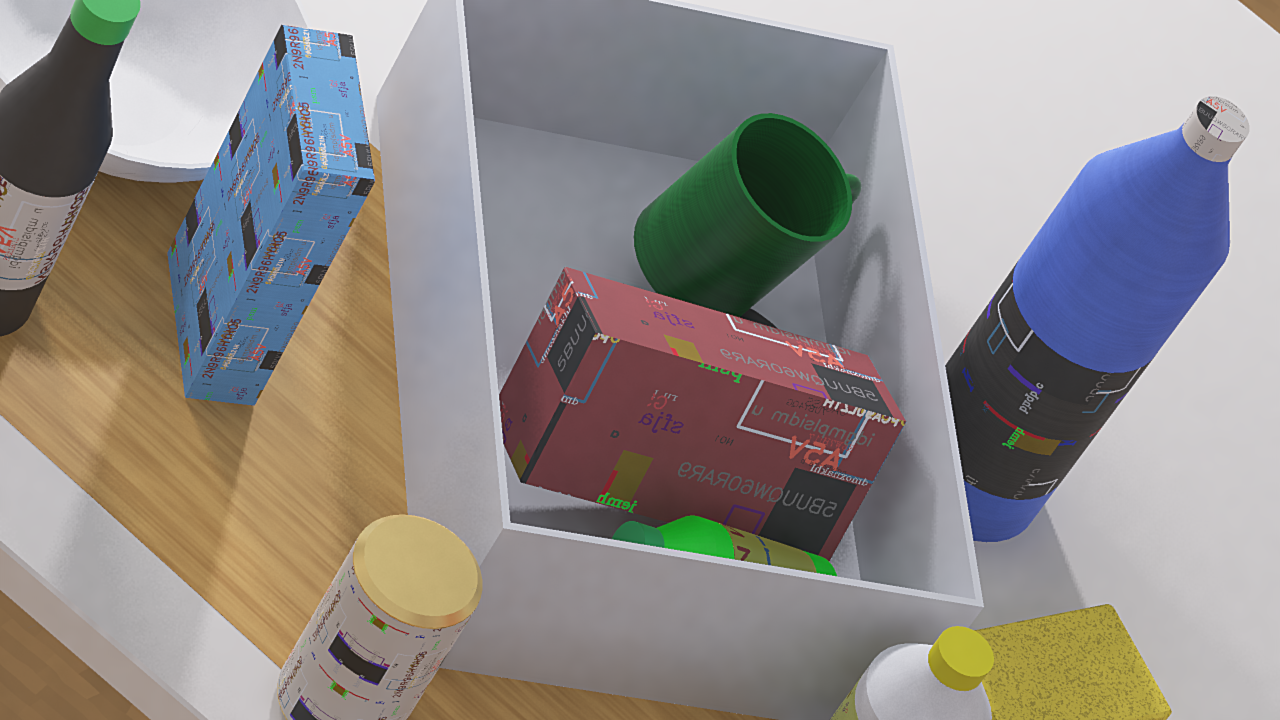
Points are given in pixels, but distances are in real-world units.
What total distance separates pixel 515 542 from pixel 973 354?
0.332 meters

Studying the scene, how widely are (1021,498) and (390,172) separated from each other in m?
0.383

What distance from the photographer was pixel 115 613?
247.1 cm

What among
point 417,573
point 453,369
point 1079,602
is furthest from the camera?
point 1079,602

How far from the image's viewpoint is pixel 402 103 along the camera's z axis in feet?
8.890

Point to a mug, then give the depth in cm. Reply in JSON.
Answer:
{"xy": [745, 216], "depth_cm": 263.5}

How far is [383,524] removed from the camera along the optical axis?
2409mm

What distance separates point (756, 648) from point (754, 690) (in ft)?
0.124

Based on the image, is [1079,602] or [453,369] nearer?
[453,369]

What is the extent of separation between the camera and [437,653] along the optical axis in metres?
2.411

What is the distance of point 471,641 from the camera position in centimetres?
251.2

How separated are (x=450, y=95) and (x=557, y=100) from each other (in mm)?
145

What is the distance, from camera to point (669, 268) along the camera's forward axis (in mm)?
2681

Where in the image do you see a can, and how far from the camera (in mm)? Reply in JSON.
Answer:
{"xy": [382, 624], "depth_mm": 2388}

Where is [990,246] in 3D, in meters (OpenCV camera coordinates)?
(0.201, -0.065, 2.872)

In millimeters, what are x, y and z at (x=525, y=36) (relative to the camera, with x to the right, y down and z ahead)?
(-62, -176, 2723)

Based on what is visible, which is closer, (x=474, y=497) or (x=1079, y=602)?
(x=474, y=497)

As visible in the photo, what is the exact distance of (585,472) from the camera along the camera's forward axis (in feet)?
8.400

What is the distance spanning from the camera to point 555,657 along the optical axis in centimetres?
253.0
